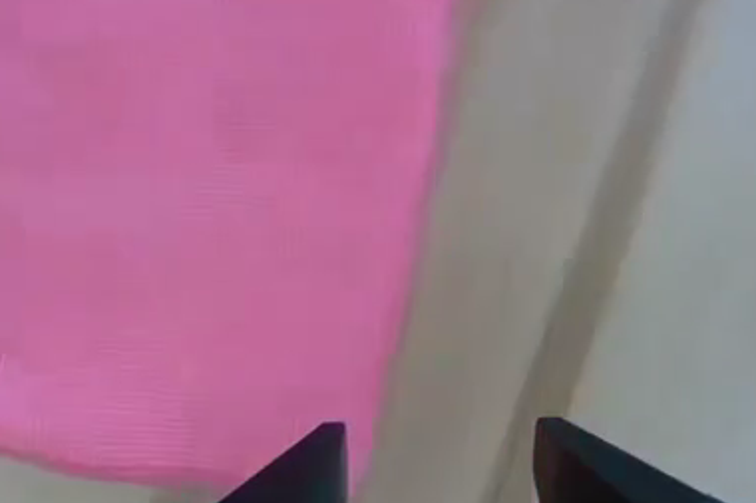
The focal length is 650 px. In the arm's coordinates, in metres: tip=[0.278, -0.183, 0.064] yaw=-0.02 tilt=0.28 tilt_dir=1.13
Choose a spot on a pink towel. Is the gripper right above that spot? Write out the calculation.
Pink towel: pixel (90, 271)
Where the gripper would land: (386, 382)
Error right in the image ≈ -0.079 m
Error up in the image ≈ 0.031 m
Image right, in the arm's axes = (cos(yaw), sin(yaw)) = (cos(-0.02), sin(-0.02)) = (1.000, -0.020)
Image up, in the arm's axes = (-sin(yaw), cos(yaw)) = (0.020, 1.000)
Move = error right × image right + error up × image up = -0.079 × (1.000, -0.020) + 0.031 × (0.020, 1.000) = (-0.078, 0.033) m
Goal = tip + move = (0.278, -0.183) + (-0.078, 0.033) = (0.200, -0.150) m
Length of the move = √((-0.078)² + 0.033²) = 0.085 m
Lined up (within 0.02 m)? 0.085 ≥ 0.02, so no
